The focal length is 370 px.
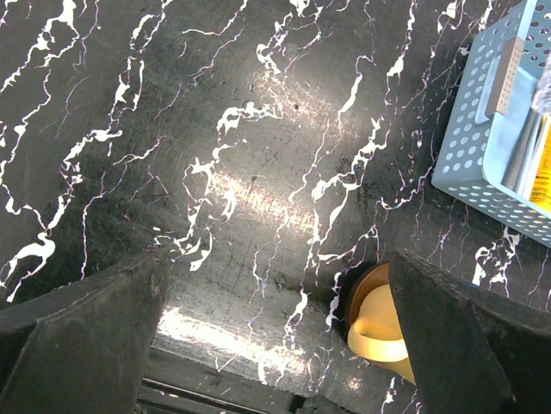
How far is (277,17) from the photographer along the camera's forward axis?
1.161ft

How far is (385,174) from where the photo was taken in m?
0.384

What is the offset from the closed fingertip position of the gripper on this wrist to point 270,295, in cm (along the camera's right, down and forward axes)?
(-0.5, 6.2, 19.1)

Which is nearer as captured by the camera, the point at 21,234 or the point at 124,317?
the point at 124,317

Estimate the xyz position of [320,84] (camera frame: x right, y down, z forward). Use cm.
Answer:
(4.5, -12.0, 36.5)

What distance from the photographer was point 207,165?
1.073 ft

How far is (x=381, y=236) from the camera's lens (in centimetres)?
38.0

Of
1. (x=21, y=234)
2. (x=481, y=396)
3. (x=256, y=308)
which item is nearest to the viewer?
(x=481, y=396)

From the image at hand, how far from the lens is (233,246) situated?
331mm

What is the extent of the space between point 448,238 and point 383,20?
24.6 cm

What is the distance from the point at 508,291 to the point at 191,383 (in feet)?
1.216

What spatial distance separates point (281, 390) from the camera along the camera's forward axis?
346 mm

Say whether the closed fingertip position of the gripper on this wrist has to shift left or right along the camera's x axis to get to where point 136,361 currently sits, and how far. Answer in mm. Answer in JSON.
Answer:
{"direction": "left", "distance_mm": 45}

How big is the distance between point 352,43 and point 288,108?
0.102 m

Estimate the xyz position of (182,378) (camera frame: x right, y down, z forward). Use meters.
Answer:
(-0.083, 0.152, 0.329)

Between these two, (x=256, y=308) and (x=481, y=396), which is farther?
(x=256, y=308)

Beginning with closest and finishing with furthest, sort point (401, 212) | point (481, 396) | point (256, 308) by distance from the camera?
1. point (481, 396)
2. point (256, 308)
3. point (401, 212)

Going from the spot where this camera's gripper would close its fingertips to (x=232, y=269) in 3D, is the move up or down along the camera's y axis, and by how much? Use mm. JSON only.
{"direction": "down", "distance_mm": 36}

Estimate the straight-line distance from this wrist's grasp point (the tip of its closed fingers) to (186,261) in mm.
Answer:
187

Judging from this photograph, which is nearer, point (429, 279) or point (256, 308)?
point (429, 279)

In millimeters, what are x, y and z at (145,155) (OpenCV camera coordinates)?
(-108, -42, 311)

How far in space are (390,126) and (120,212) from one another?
0.276m

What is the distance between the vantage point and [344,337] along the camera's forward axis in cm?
36.1

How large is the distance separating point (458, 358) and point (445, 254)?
0.345 meters

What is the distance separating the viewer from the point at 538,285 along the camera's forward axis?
44.8cm

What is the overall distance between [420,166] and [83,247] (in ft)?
1.095

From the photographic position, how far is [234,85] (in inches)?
13.30
